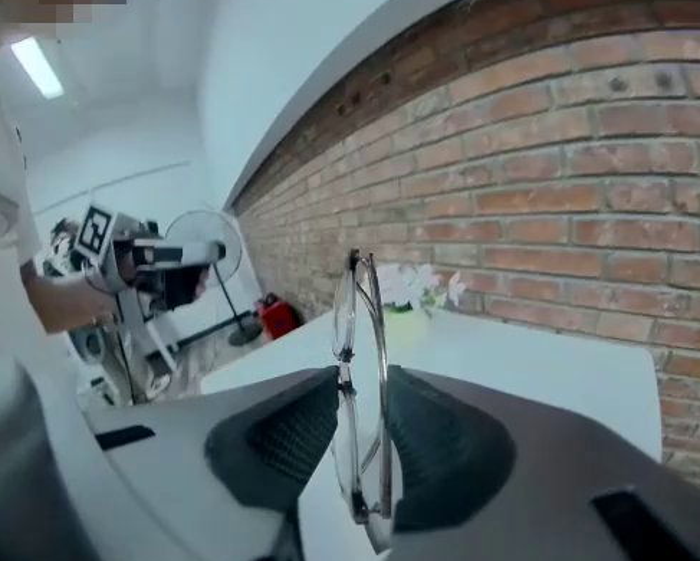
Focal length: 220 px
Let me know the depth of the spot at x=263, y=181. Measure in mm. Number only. 1257
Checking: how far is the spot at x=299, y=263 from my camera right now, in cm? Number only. 125.9
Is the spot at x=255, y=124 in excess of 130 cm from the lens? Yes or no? No.
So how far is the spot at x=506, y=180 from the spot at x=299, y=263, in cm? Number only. 111.2
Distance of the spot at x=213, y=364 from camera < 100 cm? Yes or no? No.
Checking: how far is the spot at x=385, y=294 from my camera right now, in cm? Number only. 41.0
